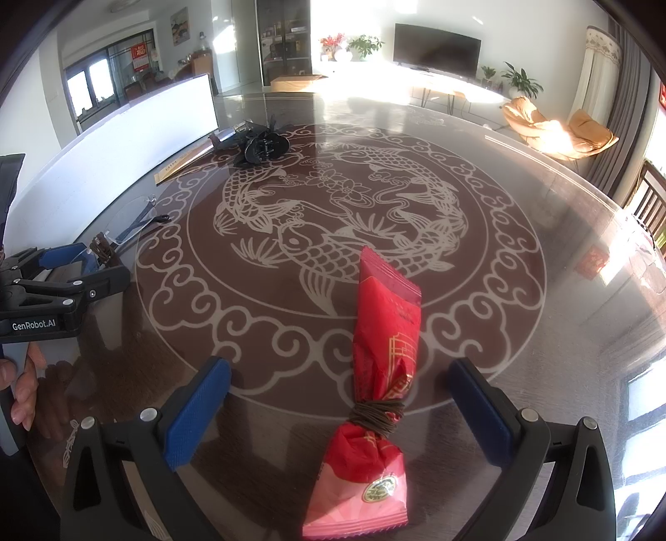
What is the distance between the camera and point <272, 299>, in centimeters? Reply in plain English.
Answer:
Roughly 13.8 cm from the viewpoint.
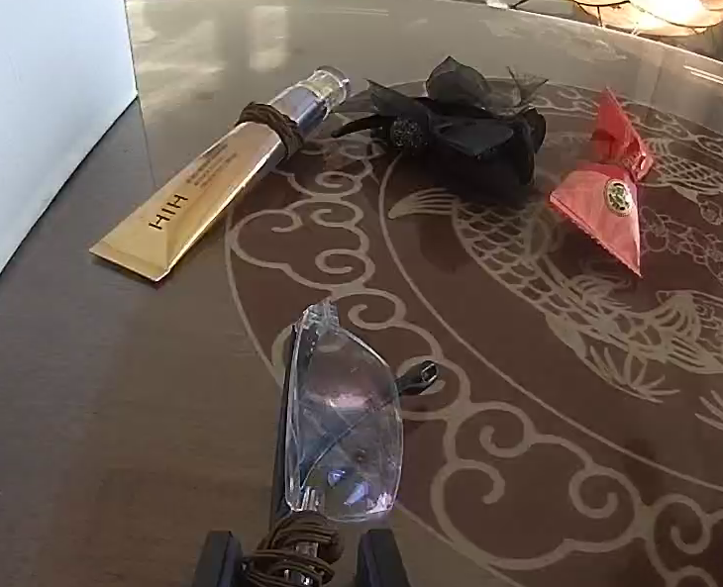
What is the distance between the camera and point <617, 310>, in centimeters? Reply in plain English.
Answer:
Roughly 20.3 cm from the viewpoint.
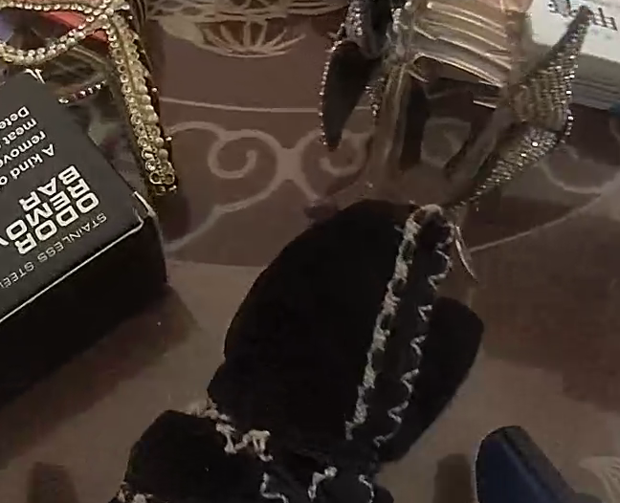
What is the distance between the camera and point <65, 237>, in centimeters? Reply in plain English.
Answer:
Roughly 10.5 cm from the viewpoint.
